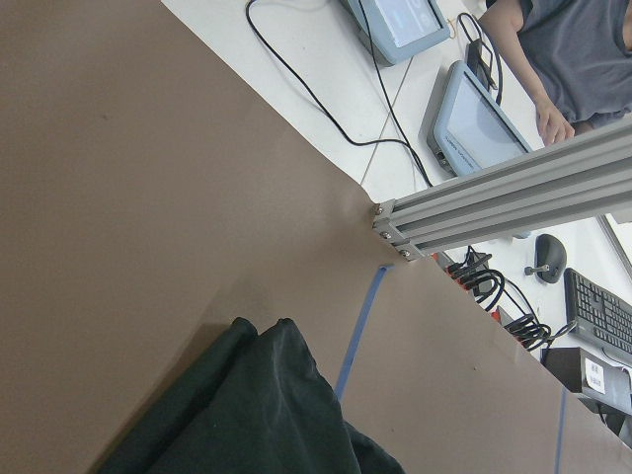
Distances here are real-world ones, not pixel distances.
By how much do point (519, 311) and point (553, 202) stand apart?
1.732 ft

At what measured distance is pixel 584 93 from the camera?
1230 mm

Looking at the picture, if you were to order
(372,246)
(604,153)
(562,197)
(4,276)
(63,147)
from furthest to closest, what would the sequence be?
(372,246)
(562,197)
(604,153)
(63,147)
(4,276)

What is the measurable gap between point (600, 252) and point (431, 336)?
36.31 inches

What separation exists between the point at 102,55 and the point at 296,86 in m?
0.306

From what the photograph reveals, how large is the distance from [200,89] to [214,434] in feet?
0.866

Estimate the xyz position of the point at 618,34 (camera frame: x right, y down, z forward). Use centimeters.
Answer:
(76.8, -52.3, 115.8)

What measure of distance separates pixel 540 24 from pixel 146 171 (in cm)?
125.1

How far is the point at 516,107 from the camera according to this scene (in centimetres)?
102.5

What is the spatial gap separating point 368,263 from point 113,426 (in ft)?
0.875

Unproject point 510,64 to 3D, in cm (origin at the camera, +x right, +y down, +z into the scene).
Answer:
(48.1, -43.5, 114.0)

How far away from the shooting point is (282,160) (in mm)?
415

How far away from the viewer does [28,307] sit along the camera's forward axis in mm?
268

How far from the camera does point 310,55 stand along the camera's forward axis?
62.6cm

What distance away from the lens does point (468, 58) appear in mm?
909

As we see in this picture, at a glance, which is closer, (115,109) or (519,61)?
(115,109)

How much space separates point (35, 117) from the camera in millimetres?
291

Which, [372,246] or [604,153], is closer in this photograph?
[604,153]

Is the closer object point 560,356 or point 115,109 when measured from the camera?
point 115,109

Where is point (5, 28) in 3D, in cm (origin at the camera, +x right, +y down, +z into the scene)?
(-19.8, -13.5, 29.0)

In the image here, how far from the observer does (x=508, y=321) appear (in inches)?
30.70

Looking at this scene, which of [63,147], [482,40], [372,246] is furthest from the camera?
[482,40]

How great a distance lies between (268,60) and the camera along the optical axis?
57.5 centimetres
